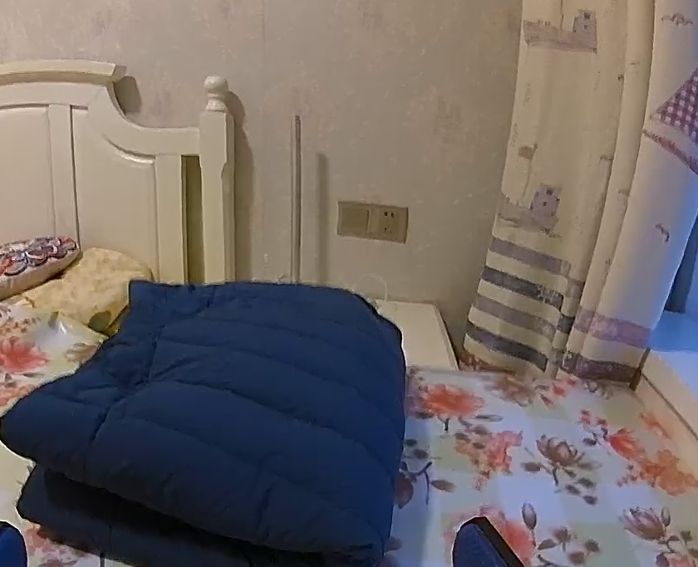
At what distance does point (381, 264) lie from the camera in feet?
4.36

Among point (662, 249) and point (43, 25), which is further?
point (43, 25)

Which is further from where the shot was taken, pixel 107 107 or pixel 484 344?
pixel 107 107

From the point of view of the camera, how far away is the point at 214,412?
294 millimetres

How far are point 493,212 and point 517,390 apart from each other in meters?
0.78

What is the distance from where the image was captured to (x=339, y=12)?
1.15 metres

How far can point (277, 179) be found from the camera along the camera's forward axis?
127.8 centimetres

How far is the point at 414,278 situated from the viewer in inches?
52.56

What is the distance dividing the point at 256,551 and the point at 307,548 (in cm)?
4.8

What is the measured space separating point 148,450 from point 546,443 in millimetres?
391

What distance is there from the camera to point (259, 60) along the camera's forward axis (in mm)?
1194

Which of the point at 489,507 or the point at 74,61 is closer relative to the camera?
the point at 489,507

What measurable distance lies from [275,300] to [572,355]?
15.87 inches

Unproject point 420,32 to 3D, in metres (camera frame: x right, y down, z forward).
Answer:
(0.202, -0.625, 1.158)

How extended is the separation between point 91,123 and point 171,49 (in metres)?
0.29

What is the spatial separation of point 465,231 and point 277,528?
112.6cm

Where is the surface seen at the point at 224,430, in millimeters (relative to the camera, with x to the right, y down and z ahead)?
(-72, 85, 282)

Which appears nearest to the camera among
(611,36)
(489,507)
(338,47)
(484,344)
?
(489,507)

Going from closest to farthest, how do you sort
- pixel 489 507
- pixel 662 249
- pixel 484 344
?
pixel 489 507, pixel 662 249, pixel 484 344

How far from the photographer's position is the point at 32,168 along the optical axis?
1.25 meters

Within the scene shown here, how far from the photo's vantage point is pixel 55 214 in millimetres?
1284

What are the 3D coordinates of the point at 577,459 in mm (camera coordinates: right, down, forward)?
(236, 160, 453)

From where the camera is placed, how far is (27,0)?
1.13m
